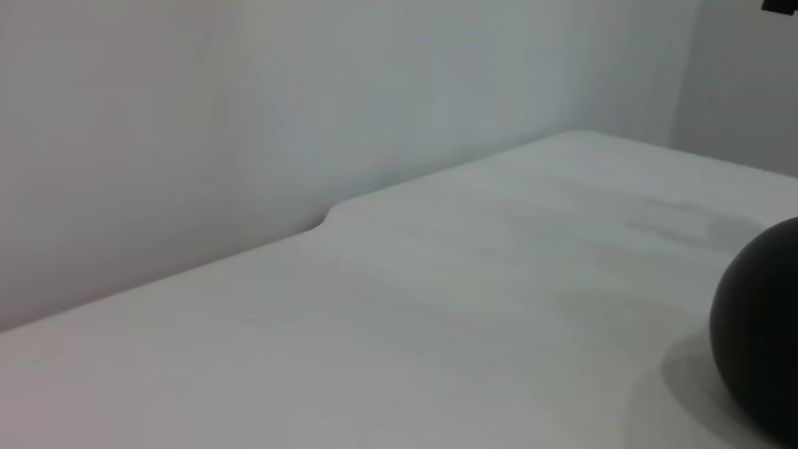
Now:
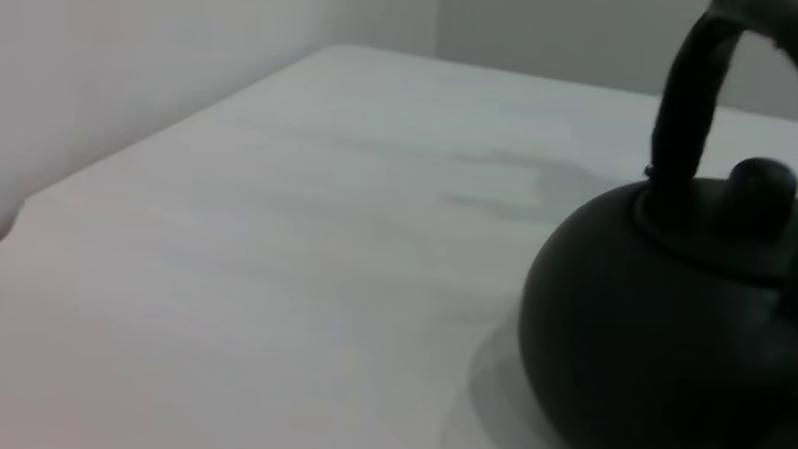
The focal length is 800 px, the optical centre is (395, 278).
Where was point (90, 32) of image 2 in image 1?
[397, 90]
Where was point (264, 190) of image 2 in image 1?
[507, 222]
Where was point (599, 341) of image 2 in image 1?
[773, 312]
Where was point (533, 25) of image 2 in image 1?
[765, 133]
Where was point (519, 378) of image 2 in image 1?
[706, 370]
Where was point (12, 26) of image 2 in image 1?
[350, 78]
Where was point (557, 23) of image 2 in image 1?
[789, 133]
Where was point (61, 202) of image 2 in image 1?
[356, 210]
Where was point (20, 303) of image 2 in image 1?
[329, 264]
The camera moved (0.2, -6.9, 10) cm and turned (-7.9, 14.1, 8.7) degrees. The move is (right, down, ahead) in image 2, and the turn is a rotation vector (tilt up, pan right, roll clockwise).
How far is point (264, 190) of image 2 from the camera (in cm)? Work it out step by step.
Match in image 1: (507, 222)
Lens distortion: small
Corrected for the turn = (507, 222) rotated by (7.9, -14.1, -8.7) degrees = (291, 108)
Disparity in y = 108 - 190 = -82 px
Pixels from centre = 108 - 278 = -170 px
Depth = (focal length * move down - pixels from centre * move ahead) / disparity = (800 * (-6.9) - (-170) * 10) / (-82) = (-5520 - (-1700)) / (-82) = -3820 / (-82) = 46.6 cm
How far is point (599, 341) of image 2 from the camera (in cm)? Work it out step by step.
Match in image 1: (773, 312)
Lens distortion: small
Corrected for the turn = (773, 312) rotated by (7.9, -14.1, -8.7) degrees = (548, 164)
Disparity in y = 164 - 341 = -177 px
Pixels from centre = 164 - 278 = -114 px
Depth = (focal length * move down - pixels from centre * move ahead) / disparity = (800 * (-6.9) - (-114) * 10) / (-177) = (-5520 - (-1140)) / (-177) = -4380 / (-177) = 24.7 cm
